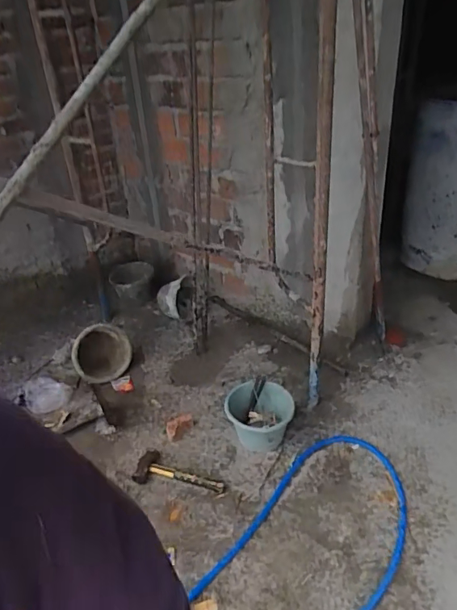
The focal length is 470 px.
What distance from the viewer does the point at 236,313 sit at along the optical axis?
244.8 centimetres

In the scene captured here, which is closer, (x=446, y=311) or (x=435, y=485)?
(x=435, y=485)

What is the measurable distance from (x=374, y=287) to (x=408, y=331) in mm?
325

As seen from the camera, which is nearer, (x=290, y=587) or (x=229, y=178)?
(x=290, y=587)

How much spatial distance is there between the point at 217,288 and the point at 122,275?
1.812 feet

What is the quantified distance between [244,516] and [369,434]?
1.840ft

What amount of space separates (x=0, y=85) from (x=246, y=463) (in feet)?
6.40

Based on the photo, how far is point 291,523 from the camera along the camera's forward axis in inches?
56.89

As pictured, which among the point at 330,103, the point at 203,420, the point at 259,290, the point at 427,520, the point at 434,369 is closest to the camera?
the point at 330,103

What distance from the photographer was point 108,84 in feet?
8.32

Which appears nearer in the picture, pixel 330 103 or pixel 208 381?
pixel 330 103

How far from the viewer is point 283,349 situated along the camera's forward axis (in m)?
2.12

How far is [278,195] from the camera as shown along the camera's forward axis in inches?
77.55

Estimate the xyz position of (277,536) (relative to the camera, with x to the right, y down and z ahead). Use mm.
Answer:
(146, 697, 1410)

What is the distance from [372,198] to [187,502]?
1.21 m

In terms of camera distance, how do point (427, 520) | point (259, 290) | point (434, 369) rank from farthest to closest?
point (259, 290), point (434, 369), point (427, 520)

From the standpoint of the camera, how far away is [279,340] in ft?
7.05

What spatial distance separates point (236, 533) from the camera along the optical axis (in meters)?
1.43

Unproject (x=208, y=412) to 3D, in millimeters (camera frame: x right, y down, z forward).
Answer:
(-78, 424, 1841)

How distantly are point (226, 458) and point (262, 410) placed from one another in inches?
8.32

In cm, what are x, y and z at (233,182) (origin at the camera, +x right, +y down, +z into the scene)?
(2.3, -55.1, 210.5)

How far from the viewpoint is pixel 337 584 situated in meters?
1.28

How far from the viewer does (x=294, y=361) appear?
2.09 meters
